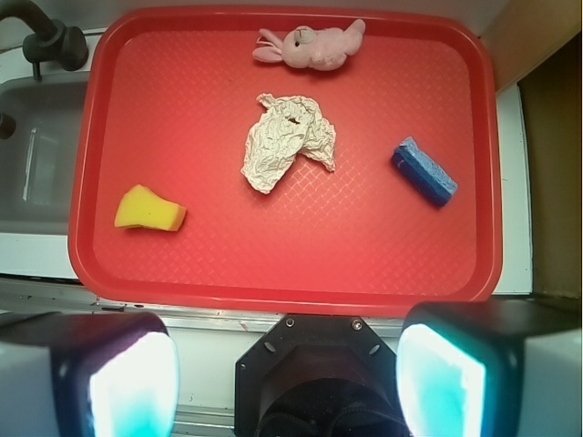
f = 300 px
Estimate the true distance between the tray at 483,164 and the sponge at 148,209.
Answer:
Best guess: 34 cm.
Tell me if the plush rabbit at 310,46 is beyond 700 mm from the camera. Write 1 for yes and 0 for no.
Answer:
0
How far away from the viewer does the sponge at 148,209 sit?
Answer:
I'd estimate 29 cm.
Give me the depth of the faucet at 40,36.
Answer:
The depth is 28 cm.
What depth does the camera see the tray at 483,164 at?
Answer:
The tray at 483,164 sits about 30 cm away.
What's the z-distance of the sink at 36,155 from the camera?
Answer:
Roughly 32 cm.
